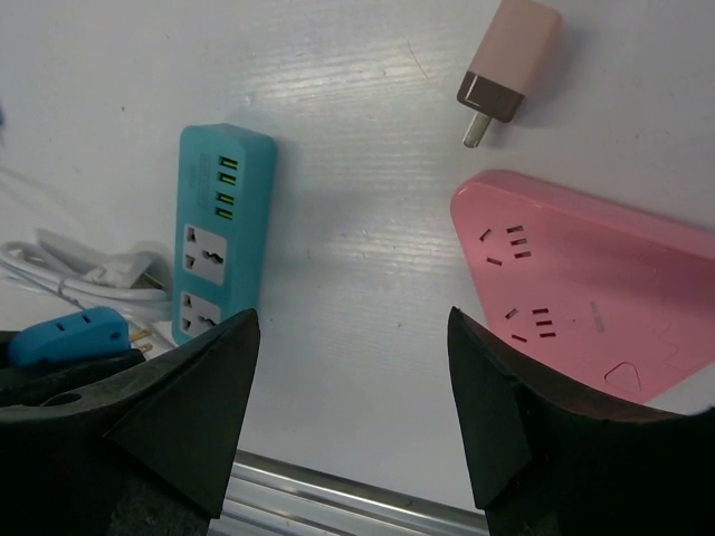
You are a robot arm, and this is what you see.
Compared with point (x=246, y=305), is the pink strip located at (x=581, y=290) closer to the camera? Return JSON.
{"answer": true}
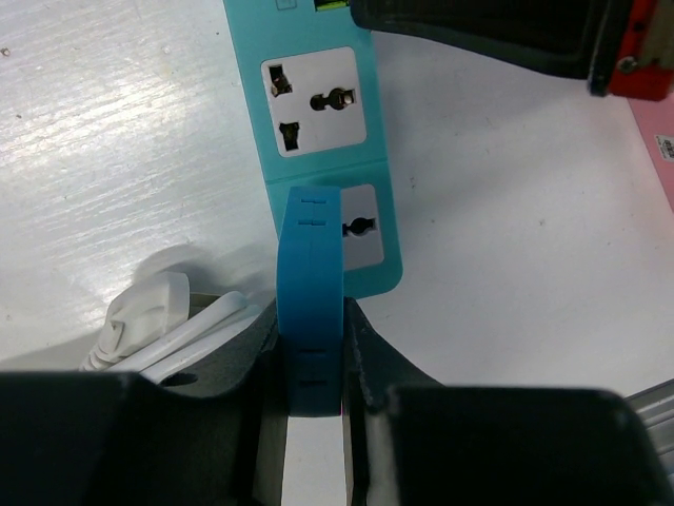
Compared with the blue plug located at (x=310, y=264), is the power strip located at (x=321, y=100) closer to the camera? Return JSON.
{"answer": false}
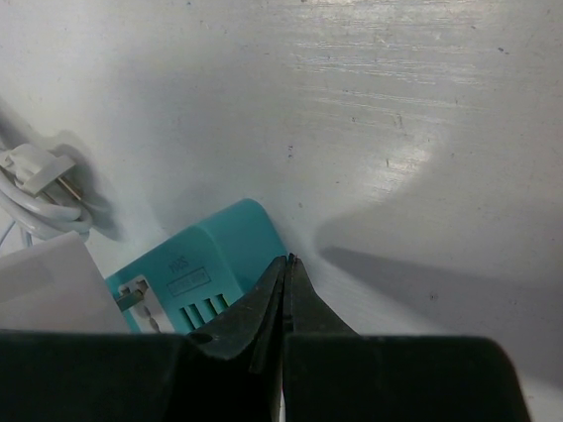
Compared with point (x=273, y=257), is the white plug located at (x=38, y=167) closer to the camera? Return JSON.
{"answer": false}
